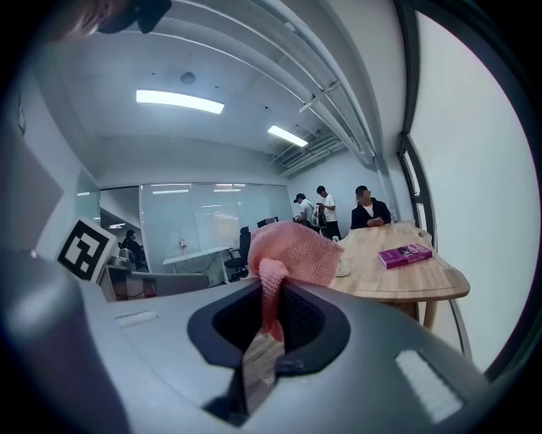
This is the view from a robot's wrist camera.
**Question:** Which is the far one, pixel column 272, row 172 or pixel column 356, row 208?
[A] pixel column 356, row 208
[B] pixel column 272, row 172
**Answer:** [B]

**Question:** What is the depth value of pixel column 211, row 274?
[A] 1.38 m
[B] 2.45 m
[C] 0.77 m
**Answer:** [B]

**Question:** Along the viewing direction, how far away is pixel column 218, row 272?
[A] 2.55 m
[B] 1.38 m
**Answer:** [A]

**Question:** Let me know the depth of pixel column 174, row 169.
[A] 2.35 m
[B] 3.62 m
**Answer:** [A]

